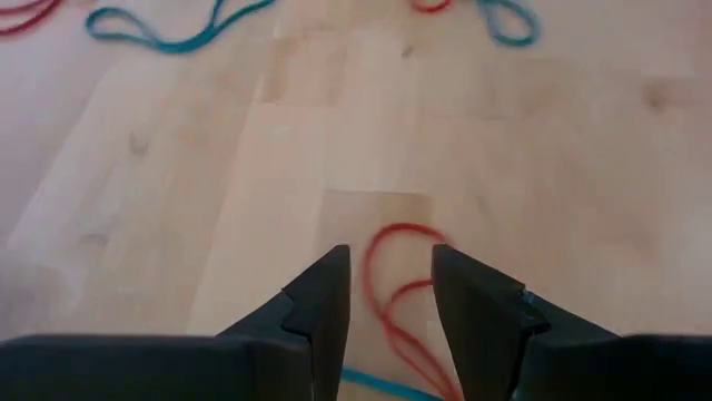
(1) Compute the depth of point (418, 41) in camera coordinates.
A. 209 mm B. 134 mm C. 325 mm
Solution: A.
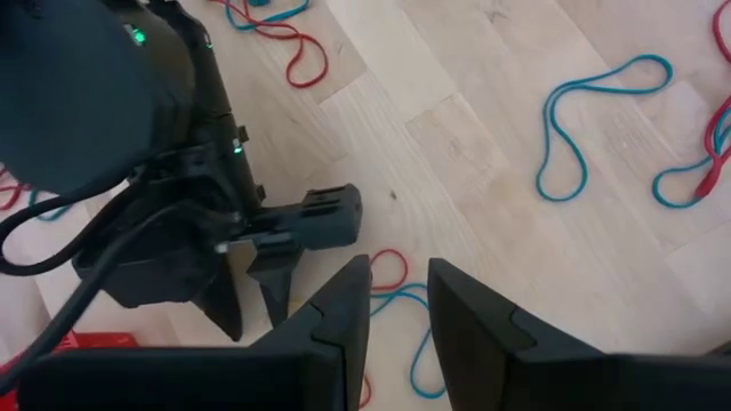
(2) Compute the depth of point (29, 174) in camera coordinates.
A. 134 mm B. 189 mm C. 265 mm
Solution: A.
